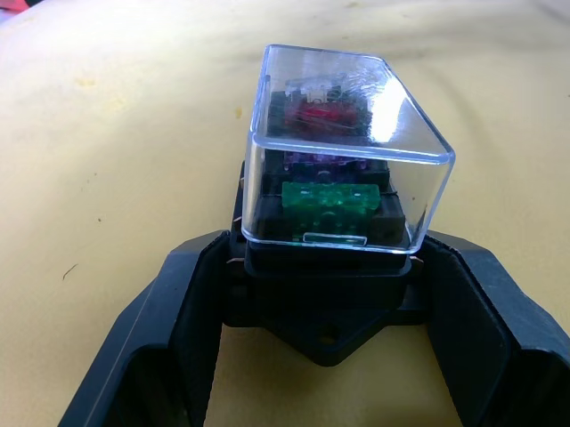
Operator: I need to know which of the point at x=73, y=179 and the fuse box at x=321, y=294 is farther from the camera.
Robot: point at x=73, y=179
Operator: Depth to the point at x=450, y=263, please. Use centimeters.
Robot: 7
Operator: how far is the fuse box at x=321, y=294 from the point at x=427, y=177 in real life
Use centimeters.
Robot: 3
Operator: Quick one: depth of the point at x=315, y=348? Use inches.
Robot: 3
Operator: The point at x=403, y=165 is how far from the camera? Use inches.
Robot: 3
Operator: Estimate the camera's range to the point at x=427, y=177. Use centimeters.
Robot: 7
